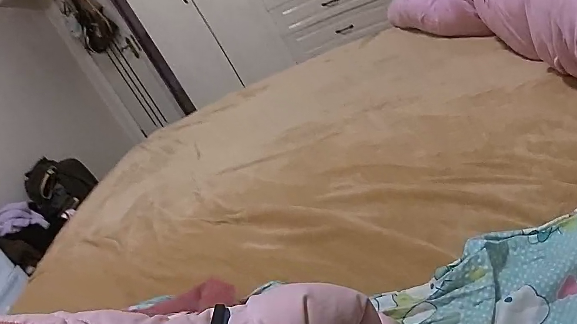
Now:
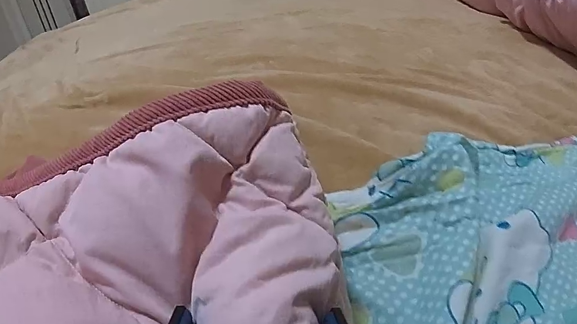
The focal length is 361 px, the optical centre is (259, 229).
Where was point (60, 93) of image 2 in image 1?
[202, 207]
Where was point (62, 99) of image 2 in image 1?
[207, 214]
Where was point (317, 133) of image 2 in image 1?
[401, 242]
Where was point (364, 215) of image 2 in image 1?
[427, 303]
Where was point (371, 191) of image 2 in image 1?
[432, 287]
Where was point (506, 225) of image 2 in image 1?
[510, 299]
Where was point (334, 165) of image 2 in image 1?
[413, 266]
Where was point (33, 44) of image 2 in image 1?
[151, 145]
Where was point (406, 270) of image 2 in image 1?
out of view
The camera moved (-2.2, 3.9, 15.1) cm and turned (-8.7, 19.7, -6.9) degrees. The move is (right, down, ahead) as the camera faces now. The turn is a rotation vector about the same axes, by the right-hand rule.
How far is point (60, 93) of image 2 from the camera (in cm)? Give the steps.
Same point in image 1: (202, 207)
Lens distortion: too large to triangulate
Depth by eye ≈ 47.8 cm
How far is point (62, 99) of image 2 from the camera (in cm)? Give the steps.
Same point in image 1: (207, 214)
Lens distortion: too large to triangulate
Depth by eye ≈ 45.0 cm
